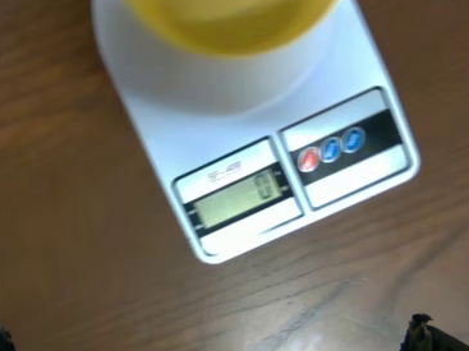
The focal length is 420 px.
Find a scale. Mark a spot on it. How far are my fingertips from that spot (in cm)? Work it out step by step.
Where the fingertips would meet: pixel (204, 349), depth ≈ 9.5 cm
Scale: pixel (275, 133), depth ≈ 25.4 cm
Forward = object depth − fingertip depth = 25.4 − 9.5 = 15.9 cm
Right of the fingertips ≈ 4.1 cm
Down from the fingertips ≈ -7.6 cm
Total distance = √(forward² + right² + down²) = √(15.9² + 4.1² + (-7.6)²) = 18.1 cm
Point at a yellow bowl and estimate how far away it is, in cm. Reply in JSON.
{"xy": [226, 14], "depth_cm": 22.9}
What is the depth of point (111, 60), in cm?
25.0
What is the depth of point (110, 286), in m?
0.288
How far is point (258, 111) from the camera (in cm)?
25.3
